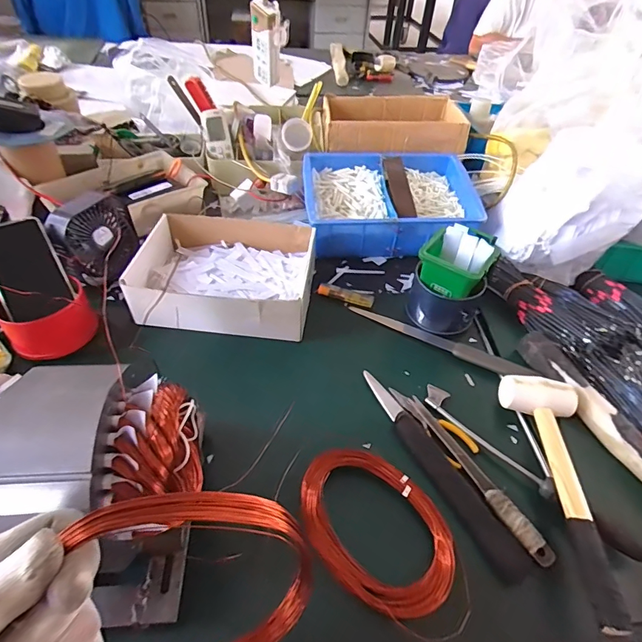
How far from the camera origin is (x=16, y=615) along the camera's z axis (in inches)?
7.42

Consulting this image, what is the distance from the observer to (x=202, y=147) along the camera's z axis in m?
0.860

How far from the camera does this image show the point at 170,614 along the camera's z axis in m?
0.351

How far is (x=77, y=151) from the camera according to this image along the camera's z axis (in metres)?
0.814

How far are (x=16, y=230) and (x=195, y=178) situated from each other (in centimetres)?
31.6

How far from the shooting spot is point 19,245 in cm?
58.4

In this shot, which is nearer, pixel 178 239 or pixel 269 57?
pixel 178 239

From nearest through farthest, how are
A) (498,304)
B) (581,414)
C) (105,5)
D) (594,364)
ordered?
(581,414), (594,364), (498,304), (105,5)

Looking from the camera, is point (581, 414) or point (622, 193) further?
point (622, 193)

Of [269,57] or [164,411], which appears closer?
[164,411]

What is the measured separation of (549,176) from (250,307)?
498 mm

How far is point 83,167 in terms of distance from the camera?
0.827 metres

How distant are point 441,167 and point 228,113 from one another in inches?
16.60

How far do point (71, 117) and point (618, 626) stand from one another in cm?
107.9

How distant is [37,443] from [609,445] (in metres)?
0.560

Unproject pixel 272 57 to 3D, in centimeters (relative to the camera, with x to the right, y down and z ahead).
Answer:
(-10.2, -55.7, 90.9)

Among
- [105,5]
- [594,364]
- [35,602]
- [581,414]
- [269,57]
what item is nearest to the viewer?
[35,602]

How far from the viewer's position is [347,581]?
15.25 inches

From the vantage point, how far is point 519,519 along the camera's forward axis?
1.424 feet

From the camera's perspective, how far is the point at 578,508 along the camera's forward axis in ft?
1.358

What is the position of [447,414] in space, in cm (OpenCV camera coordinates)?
(15.4, 11.4, 52.1)

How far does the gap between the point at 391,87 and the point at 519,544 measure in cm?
135.1

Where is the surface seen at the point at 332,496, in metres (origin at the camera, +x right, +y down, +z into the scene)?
(0.012, 0.187, 0.454)
